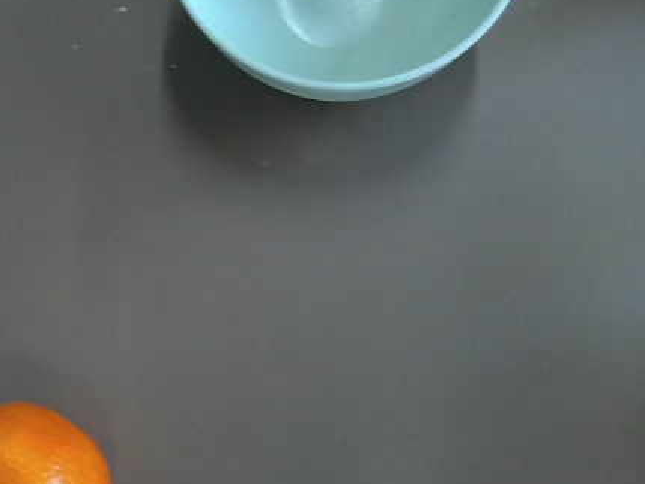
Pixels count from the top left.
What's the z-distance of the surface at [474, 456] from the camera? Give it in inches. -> 11.2 inches
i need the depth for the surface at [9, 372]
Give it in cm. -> 28.5 centimetres
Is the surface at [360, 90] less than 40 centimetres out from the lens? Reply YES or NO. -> YES
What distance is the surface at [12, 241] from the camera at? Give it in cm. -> 29.4 centimetres
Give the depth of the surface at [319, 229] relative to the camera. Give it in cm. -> 29.8 centimetres
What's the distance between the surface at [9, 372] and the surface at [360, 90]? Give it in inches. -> 7.3 inches
